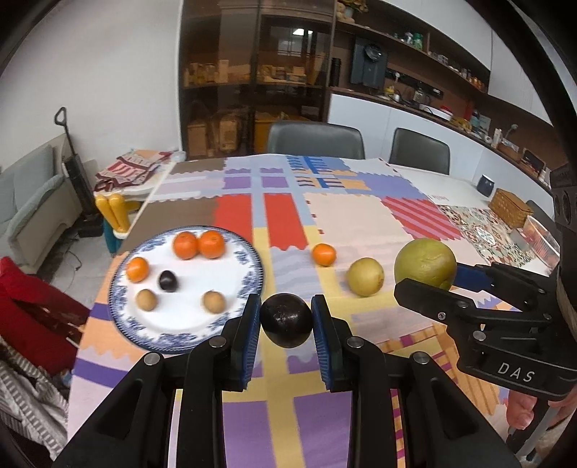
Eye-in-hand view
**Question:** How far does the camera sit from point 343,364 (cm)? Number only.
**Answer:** 6.8

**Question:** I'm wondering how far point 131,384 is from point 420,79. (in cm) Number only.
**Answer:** 219.4

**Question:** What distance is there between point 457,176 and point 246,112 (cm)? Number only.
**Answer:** 173.8

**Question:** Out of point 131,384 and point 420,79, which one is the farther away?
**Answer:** point 420,79

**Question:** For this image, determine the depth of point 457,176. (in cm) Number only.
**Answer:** 140.5

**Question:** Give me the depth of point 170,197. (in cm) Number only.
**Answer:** 44.1

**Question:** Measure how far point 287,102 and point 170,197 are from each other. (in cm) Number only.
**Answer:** 113.4

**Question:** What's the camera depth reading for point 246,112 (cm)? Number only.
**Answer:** 115.5

